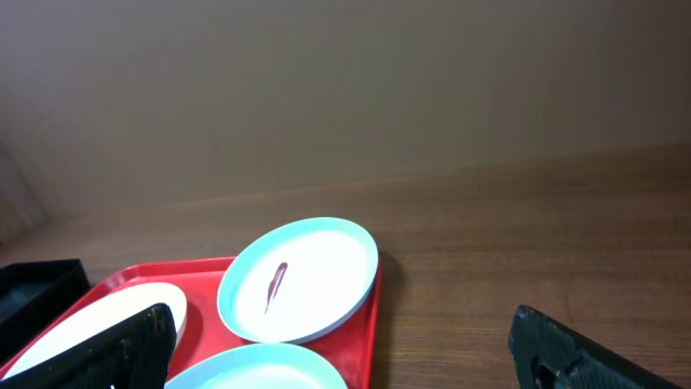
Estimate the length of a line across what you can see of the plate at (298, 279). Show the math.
Actual span: about 17.8 cm
Edge pixels: (222, 320), (375, 244)
Span in the image = sqrt((375 - 222)^2 + (320 - 244)^2) = 171 px
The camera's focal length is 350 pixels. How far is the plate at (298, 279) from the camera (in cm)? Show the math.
Distance = focal length * actual span / span in the image = 350 * 17.8 / 171 = 36.4 cm
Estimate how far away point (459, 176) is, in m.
0.573
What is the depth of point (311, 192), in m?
0.648
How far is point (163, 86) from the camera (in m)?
0.645
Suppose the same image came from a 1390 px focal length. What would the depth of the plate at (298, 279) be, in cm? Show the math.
Distance = focal length * actual span / span in the image = 1390 * 17.8 / 171 = 144.7 cm
